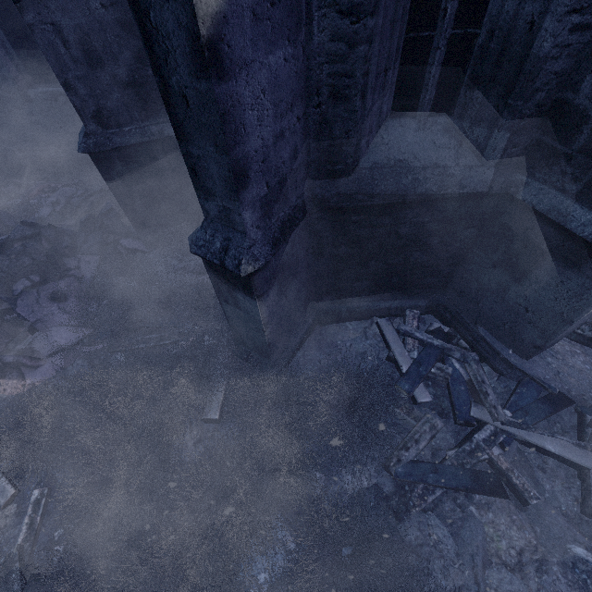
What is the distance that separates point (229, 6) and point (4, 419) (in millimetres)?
5281

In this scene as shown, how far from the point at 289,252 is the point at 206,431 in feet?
8.60

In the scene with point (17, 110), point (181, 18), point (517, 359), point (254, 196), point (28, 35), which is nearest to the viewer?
point (181, 18)

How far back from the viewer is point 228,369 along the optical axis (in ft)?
13.7

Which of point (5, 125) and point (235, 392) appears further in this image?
point (5, 125)

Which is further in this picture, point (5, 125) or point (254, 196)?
point (5, 125)

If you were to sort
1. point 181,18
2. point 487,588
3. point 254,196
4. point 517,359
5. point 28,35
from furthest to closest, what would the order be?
point 28,35 > point 517,359 > point 487,588 > point 254,196 > point 181,18

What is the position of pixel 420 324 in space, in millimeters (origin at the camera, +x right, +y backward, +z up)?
(2024, -4816, -459)

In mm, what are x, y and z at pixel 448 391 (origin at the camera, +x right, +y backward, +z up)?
(2096, -4078, -1319)

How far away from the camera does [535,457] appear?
3.57 meters

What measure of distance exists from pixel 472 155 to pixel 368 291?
213 centimetres

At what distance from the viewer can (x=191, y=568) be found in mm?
3041

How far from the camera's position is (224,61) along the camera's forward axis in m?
1.65

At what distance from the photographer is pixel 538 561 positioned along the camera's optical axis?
3004 mm

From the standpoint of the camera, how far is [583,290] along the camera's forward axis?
2.86m

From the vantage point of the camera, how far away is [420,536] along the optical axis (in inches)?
123

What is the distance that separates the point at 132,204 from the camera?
4953 millimetres

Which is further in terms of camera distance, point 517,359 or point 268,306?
point 517,359

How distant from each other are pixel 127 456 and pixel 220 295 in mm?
2244

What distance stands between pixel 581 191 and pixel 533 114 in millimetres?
822

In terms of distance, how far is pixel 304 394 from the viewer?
405cm

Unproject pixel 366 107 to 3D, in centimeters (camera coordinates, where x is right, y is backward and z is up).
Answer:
(63, -263, 167)

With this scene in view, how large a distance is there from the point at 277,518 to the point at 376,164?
3810 mm
